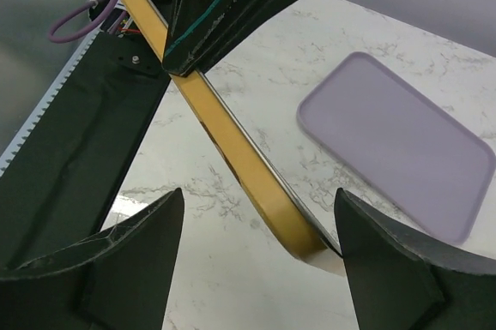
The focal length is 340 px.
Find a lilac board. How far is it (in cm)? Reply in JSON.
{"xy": [378, 125], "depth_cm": 53.8}
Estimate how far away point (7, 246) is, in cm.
33.8
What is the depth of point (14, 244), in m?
0.340
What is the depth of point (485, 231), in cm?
49.7
